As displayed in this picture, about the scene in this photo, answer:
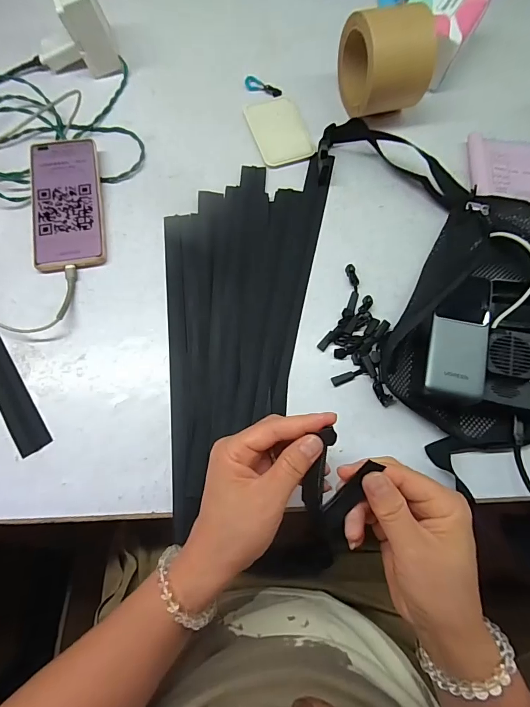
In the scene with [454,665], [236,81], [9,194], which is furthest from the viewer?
[236,81]

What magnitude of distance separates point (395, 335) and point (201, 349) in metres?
0.20

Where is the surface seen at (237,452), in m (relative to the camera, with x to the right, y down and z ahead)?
(-0.020, 0.070, 0.270)

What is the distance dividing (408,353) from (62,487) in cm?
37.0

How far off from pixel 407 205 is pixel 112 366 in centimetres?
39.0

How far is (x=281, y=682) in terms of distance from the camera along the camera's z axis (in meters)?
0.28

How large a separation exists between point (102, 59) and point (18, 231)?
25.5 centimetres

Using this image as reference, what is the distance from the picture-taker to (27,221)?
1.436ft

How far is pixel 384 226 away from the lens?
0.45m

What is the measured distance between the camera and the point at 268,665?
11.84 inches

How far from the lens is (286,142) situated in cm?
47.3

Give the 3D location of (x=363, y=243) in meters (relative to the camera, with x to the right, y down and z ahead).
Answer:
(0.116, -0.130, 0.443)

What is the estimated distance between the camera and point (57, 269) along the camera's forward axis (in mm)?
412

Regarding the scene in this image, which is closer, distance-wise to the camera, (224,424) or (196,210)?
(224,424)

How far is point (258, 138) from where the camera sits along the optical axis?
1.555 feet

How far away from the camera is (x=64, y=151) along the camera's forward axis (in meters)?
0.44

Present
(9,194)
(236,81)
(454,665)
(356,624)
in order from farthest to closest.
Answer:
1. (236,81)
2. (9,194)
3. (356,624)
4. (454,665)

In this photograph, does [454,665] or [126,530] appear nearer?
[454,665]

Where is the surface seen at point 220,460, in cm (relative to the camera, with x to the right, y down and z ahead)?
(-3.2, 7.7, 27.1)

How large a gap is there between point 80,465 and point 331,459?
24.5 centimetres

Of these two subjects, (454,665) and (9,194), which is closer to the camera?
(454,665)

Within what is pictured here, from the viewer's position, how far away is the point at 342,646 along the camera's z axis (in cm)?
32.2

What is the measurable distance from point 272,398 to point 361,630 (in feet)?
0.74
